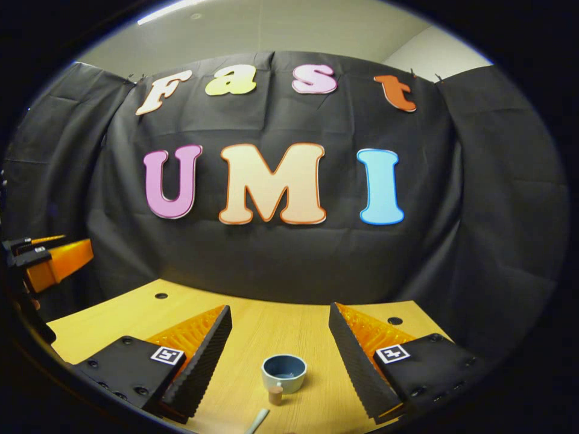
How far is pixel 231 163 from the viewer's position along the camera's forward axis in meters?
0.650

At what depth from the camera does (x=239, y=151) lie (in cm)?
64.8

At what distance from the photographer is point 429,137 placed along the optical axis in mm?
616

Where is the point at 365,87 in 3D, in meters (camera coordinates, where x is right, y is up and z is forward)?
(0.352, 0.673, 0.643)

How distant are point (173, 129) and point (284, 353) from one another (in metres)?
0.915

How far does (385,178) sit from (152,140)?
2.932 ft

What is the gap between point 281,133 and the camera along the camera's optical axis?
0.652m

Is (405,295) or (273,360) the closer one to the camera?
(273,360)

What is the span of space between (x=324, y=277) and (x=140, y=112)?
108.8 centimetres

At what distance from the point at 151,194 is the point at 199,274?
40.4 cm

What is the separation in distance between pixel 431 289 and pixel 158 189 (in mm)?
1201

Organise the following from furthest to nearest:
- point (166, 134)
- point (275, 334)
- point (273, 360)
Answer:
point (166, 134) → point (275, 334) → point (273, 360)

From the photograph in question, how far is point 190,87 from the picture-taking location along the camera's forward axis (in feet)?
1.871

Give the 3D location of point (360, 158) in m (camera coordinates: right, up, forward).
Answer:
(0.254, 0.237, 0.627)

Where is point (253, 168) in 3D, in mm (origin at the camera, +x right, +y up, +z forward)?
(-124, 192, 649)

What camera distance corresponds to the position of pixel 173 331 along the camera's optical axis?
0.080m

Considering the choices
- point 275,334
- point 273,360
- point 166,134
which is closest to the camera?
point 273,360

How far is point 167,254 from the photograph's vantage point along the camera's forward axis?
63.9 centimetres

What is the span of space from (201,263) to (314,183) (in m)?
0.541

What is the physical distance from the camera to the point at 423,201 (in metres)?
0.607

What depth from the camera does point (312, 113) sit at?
64.9 centimetres

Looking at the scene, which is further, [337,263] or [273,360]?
[337,263]
